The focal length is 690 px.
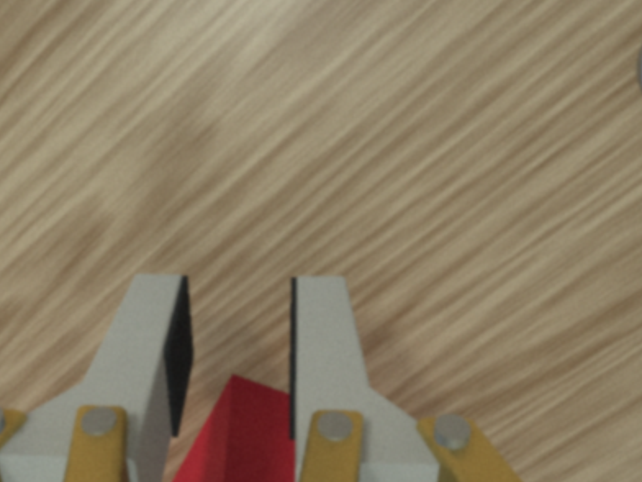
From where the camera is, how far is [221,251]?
0.444 feet

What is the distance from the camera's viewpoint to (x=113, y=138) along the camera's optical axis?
122mm

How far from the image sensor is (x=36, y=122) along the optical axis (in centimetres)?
11.9

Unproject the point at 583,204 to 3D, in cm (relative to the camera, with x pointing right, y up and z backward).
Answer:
(4.9, 0.7, -13.5)

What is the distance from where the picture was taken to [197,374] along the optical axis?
151mm

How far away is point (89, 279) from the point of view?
137mm

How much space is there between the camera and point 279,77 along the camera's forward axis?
118mm

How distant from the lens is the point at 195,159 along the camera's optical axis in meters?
0.125

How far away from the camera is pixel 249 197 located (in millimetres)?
130

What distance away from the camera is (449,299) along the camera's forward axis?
0.144 metres
